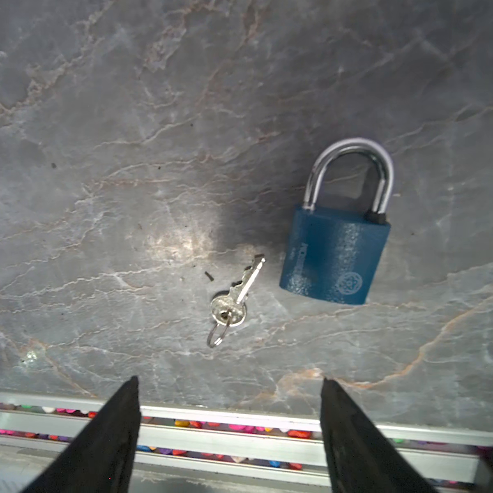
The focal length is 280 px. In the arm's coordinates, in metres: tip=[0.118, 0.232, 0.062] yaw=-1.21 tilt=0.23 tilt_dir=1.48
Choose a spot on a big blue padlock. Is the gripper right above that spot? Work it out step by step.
Big blue padlock: pixel (332, 260)
Where the gripper would land: (247, 303)
Error right in the picture ≈ 0.036 m
Error up in the picture ≈ 0.032 m
Picture right, in the arm's axes = (cos(yaw), sin(yaw)) = (cos(-1.21), sin(-1.21)) = (0.353, -0.936)
Picture up, in the arm's axes = (-sin(yaw), cos(yaw)) = (0.936, 0.353)
Move = error right · picture right + error up · picture up = 0.036 · (0.353, -0.936) + 0.032 · (0.936, 0.353) = (0.043, -0.022) m
Target = tip + move = (0.118, 0.232) + (0.043, -0.022) = (0.161, 0.210) m
Length of the move = √(0.043² + (-0.022)²) = 0.048 m
Lined up (within 0.02 m)? 0.048 ≥ 0.02, so no
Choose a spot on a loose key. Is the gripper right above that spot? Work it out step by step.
Loose key: pixel (237, 294)
Where the gripper would land: (247, 303)
Error right in the picture ≈ -0.005 m
Error up in the picture ≈ 0.004 m
Picture right, in the arm's axes = (cos(yaw), sin(yaw)) = (cos(-1.21), sin(-1.21)) = (0.353, -0.936)
Picture up, in the arm's axes = (-sin(yaw), cos(yaw)) = (0.936, 0.353)
Move = error right · picture right + error up · picture up = -0.005 · (0.353, -0.936) + 0.004 · (0.936, 0.353) = (0.002, 0.006) m
Target = tip + move = (0.118, 0.232) + (0.002, 0.006) = (0.120, 0.238) m
Length of the move = √(0.002² + 0.006²) = 0.006 m
Lined up (within 0.02 m)? 0.006 < 0.02, so yes
